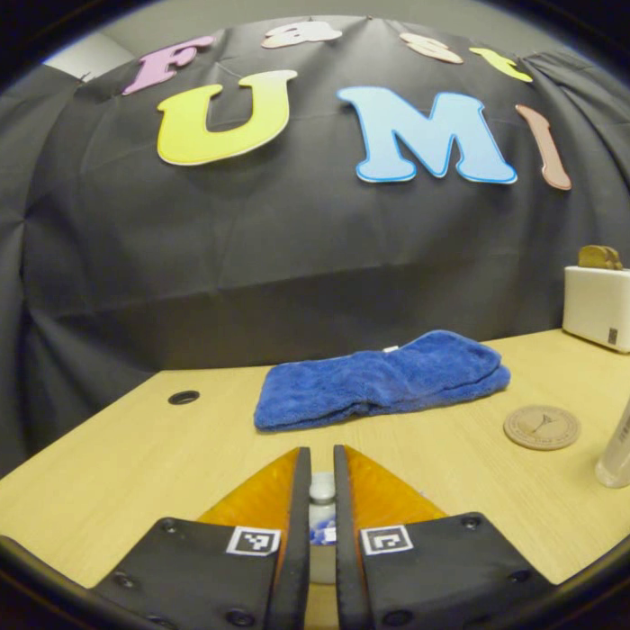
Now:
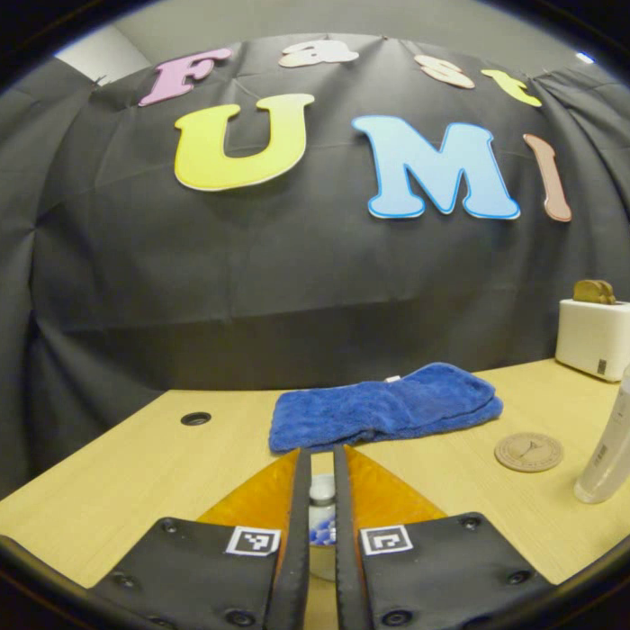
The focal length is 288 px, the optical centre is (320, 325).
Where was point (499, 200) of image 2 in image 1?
[495, 164]
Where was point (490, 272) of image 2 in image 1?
[490, 237]
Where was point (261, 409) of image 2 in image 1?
[250, 385]
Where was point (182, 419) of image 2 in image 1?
[170, 399]
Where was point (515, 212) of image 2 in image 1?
[511, 177]
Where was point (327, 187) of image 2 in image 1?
[313, 156]
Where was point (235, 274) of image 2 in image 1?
[221, 246]
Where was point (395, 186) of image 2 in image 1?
[384, 151]
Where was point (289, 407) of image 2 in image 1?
[278, 380]
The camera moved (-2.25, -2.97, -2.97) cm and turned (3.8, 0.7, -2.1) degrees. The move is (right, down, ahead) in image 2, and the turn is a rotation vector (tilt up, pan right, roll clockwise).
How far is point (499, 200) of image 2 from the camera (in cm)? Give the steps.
Same point in image 1: (495, 164)
Lens distortion: too large to triangulate
Depth by eye ≈ 53.2 cm
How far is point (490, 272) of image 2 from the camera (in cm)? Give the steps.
Same point in image 1: (490, 237)
Lens distortion: too large to triangulate
Depth by eye ≈ 57.3 cm
